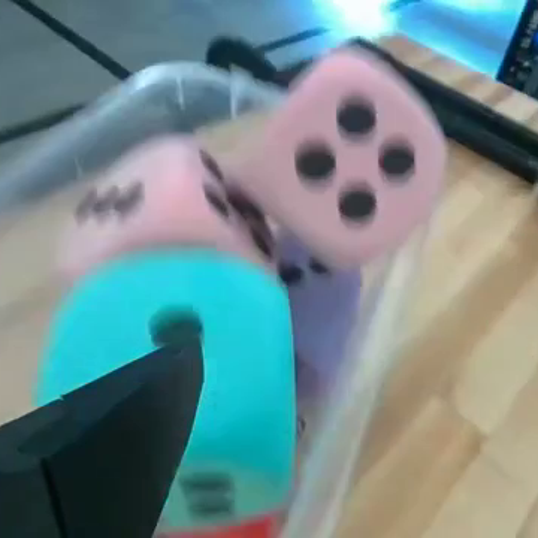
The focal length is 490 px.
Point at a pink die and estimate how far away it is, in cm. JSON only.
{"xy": [341, 165], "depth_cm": 21.0}
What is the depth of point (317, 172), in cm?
21.0
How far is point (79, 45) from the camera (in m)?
2.28
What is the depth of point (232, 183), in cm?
20.9
